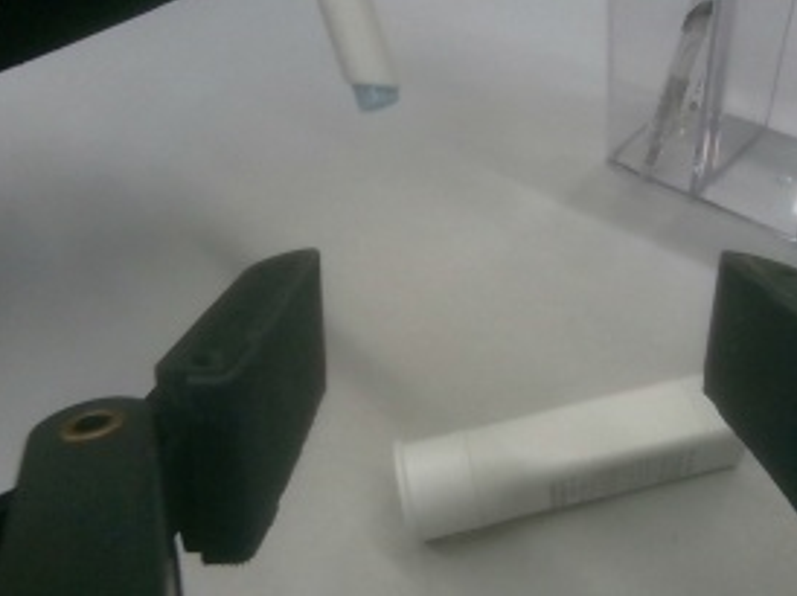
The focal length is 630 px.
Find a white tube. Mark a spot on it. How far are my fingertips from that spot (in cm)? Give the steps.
Where the fingertips would meet: pixel (508, 284), depth ~ 11.2 cm
White tube: pixel (615, 443), depth ~ 15.5 cm
Forward = object depth - fingertip depth = 15.5 - 11.2 = 4.3 cm
Right of the fingertips ~ 3.0 cm
Down from the fingertips ~ 4.2 cm
Straight-line distance = sqrt(forward**2 + right**2 + down**2) = sqrt(4.3**2 + 3.0**2 + 4.2**2) = 6.7 cm
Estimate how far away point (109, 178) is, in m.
0.312
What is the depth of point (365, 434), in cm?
19.1
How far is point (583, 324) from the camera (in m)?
0.210
